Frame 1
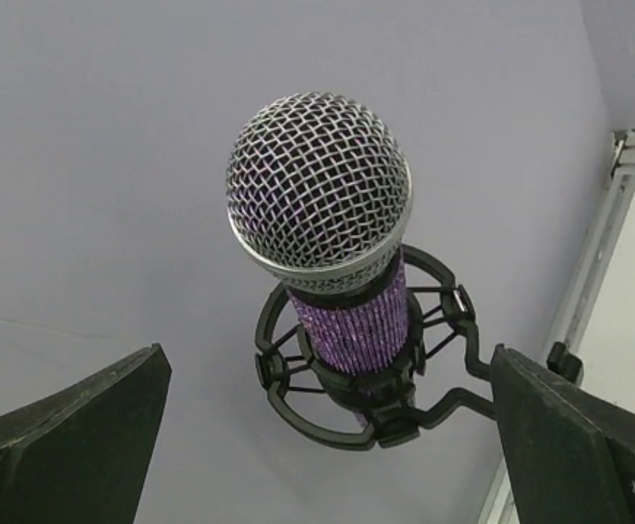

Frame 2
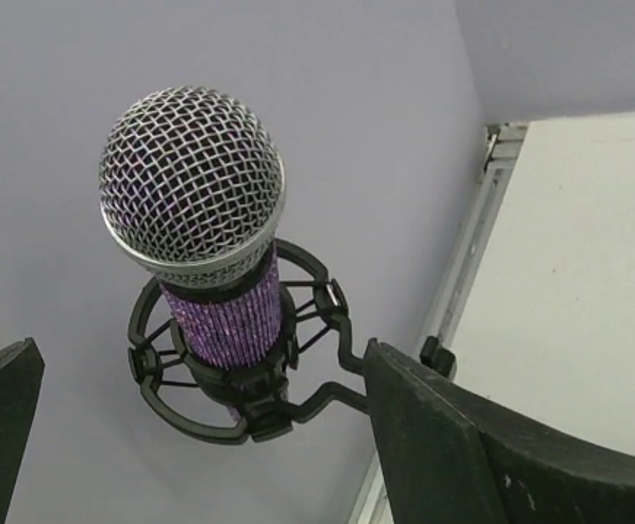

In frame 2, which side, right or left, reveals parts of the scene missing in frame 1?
right
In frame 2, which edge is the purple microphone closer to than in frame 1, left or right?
left
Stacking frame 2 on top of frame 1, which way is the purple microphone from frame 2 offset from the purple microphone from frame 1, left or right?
left
